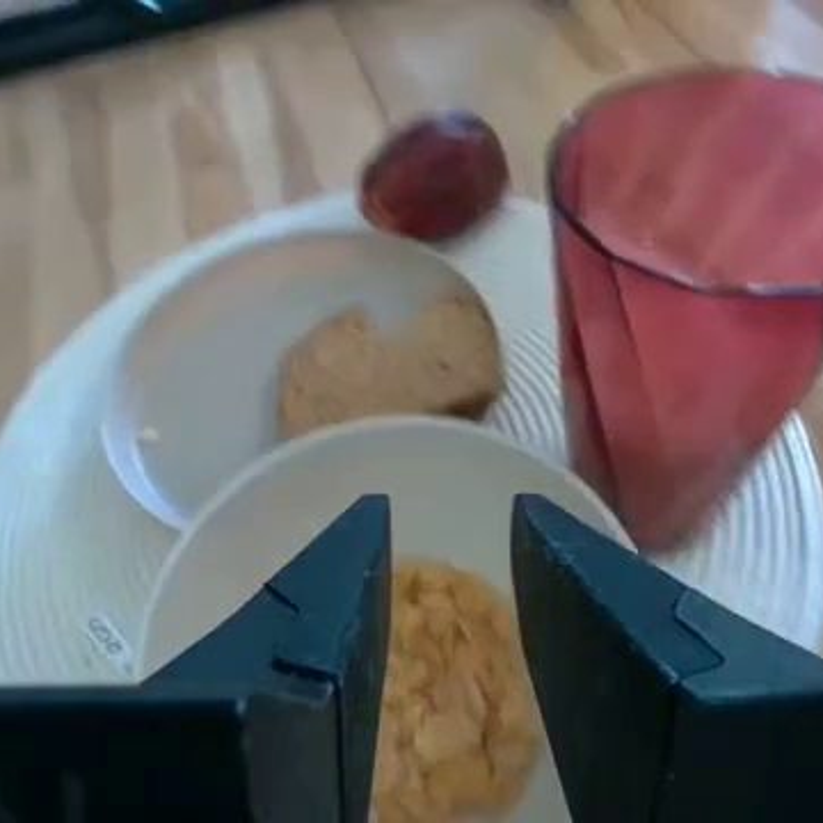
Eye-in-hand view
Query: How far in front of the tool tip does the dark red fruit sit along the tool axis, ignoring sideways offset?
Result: About 29.1 cm
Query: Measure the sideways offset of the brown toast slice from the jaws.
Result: 2.7 cm to the left
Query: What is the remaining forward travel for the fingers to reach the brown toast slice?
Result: About 23.0 cm
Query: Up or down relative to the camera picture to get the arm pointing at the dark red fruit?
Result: Up
